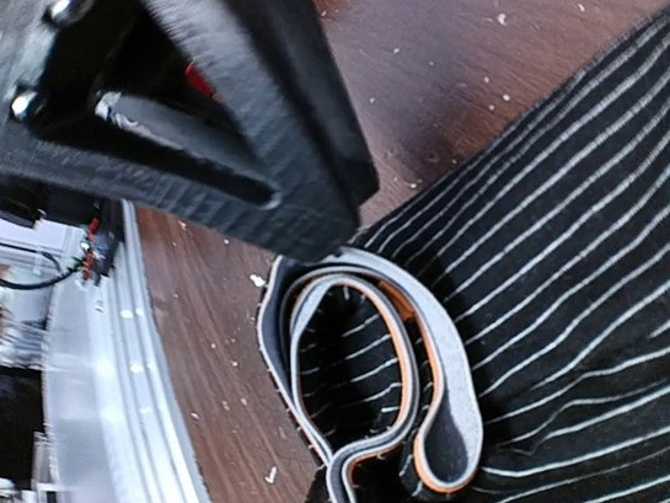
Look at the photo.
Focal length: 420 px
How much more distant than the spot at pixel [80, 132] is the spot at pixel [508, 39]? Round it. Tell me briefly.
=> Depth difference is 3 cm.
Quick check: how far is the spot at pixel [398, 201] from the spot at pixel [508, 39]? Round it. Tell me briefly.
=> Close to 6 cm.
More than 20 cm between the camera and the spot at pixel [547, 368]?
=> no
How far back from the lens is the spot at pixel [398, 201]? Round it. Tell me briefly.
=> Depth: 12 cm.
